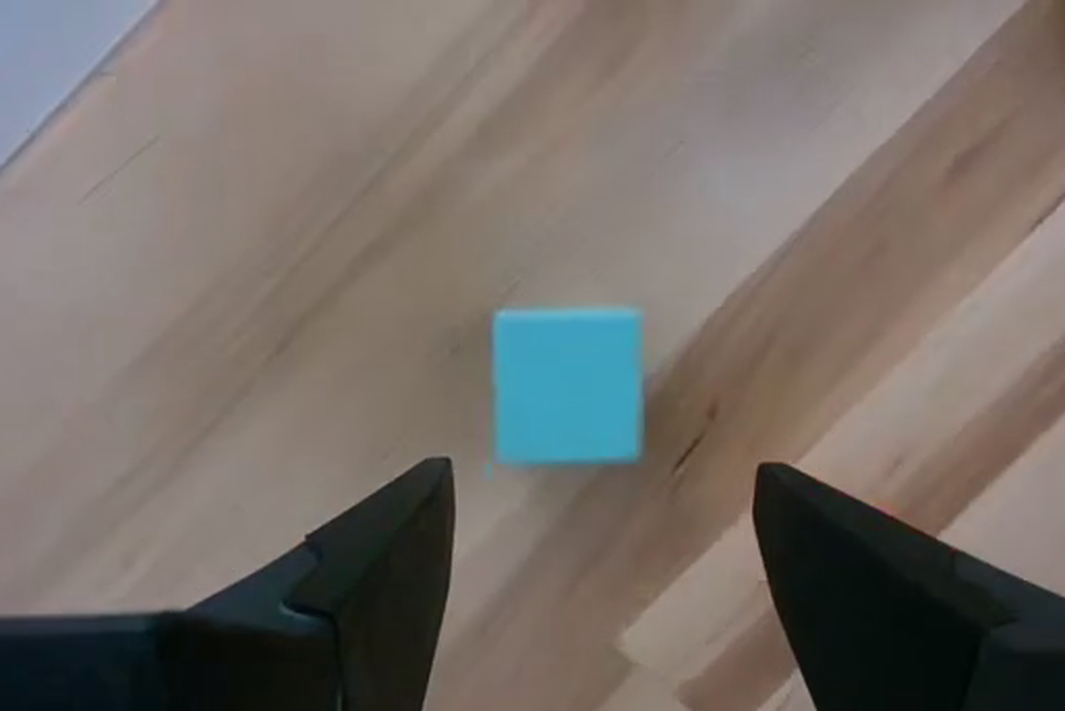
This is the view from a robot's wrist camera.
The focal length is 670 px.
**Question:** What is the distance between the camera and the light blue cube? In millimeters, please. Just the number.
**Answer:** 133

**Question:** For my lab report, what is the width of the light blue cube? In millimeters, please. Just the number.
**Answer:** 30

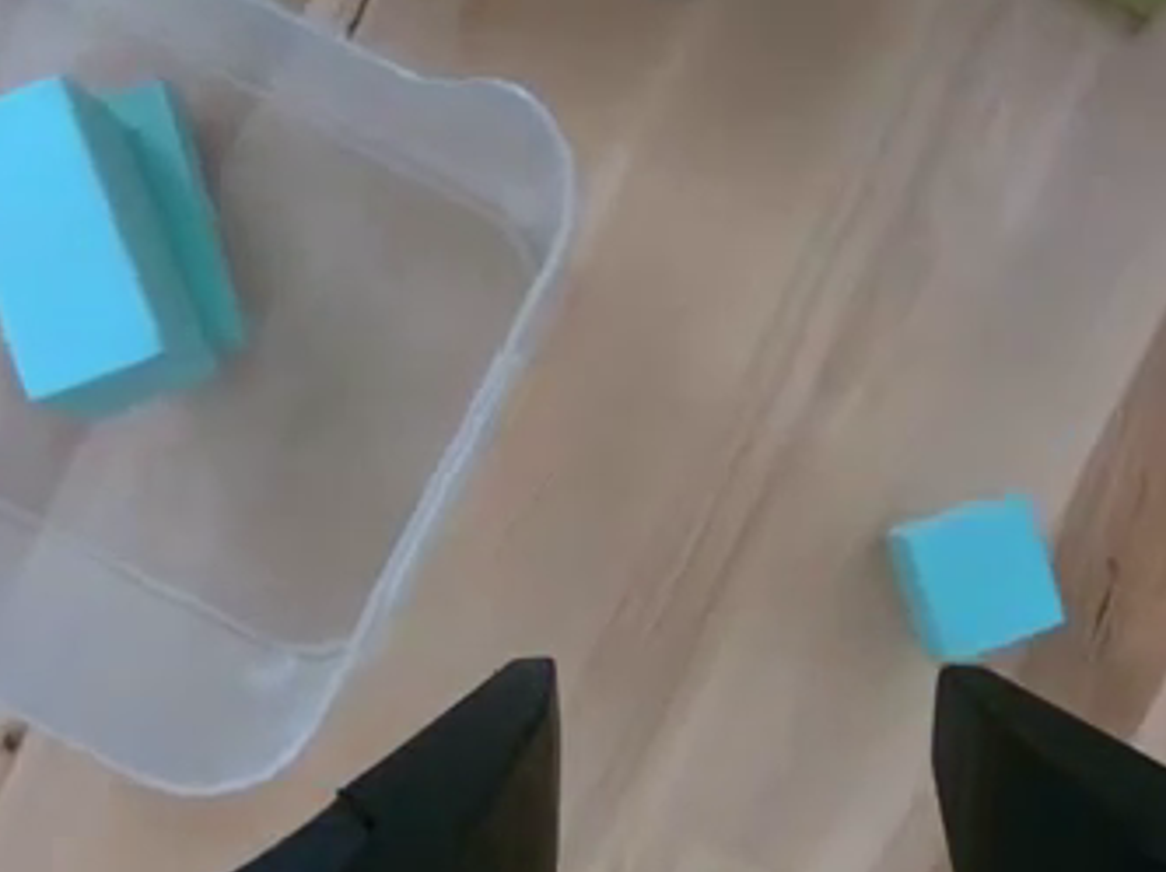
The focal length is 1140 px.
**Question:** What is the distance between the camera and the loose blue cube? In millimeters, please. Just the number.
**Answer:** 251

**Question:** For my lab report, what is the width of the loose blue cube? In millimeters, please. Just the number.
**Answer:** 33

